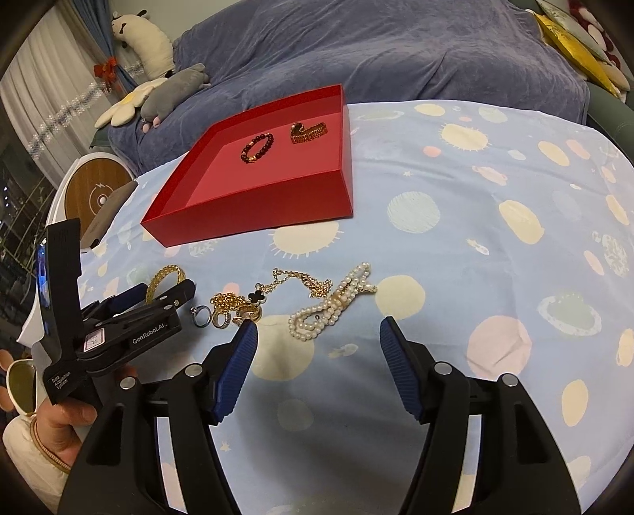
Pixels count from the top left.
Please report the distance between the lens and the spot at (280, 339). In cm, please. roughly 16.3 cm
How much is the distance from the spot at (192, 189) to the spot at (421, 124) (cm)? roughly 33.9 cm
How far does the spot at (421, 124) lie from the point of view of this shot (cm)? roughly 27.0 cm
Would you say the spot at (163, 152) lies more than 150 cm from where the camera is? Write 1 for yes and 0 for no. 0
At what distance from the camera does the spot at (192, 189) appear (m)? roughly 0.324 m
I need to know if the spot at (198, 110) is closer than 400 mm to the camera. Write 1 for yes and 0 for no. 0
